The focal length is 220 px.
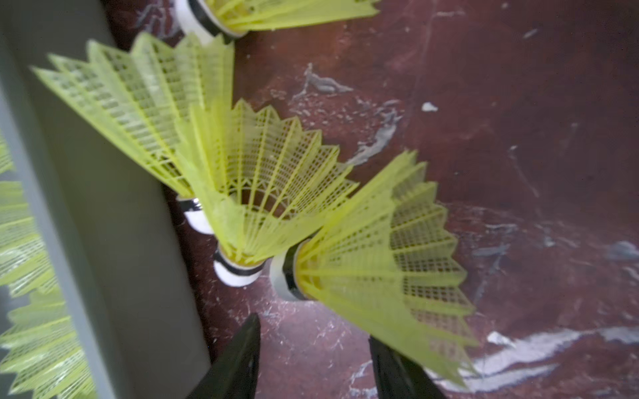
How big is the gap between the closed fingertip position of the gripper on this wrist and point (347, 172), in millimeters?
64

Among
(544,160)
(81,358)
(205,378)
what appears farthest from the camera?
(81,358)

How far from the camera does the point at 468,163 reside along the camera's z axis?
0.092m

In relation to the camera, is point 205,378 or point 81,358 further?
point 81,358

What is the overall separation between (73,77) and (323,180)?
9.5cm

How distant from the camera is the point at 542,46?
0.079 meters

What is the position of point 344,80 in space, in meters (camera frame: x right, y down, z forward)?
(0.014, -0.048, 0.100)

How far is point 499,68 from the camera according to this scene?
0.275 ft

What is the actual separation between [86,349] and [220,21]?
0.127 meters

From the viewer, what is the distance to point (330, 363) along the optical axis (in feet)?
0.425

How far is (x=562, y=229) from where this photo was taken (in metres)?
0.087

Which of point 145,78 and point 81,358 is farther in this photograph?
point 81,358

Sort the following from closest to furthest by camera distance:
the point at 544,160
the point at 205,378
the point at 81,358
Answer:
the point at 205,378
the point at 544,160
the point at 81,358

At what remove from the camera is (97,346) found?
0.083 metres

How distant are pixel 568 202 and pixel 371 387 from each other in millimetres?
123

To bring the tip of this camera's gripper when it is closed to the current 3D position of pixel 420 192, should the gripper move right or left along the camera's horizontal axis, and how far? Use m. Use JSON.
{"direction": "right", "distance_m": 0.046}

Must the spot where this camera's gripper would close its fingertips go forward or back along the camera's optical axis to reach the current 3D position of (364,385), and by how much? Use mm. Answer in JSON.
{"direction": "forward", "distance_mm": 30}

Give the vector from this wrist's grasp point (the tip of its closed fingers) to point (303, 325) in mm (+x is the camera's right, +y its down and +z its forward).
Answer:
(-7, 19, 35)

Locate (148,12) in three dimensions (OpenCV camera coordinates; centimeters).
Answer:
(-9.1, -9.4, 12.2)

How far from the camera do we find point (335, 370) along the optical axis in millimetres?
129

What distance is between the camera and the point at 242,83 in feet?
0.375

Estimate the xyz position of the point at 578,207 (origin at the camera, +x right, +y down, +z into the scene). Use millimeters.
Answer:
(100, 4, 84)

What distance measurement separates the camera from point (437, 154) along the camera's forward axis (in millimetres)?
95

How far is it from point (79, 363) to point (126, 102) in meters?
0.139

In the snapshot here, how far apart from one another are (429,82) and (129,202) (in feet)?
0.471

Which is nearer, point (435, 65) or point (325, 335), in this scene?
point (435, 65)

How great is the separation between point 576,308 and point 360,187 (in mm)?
97
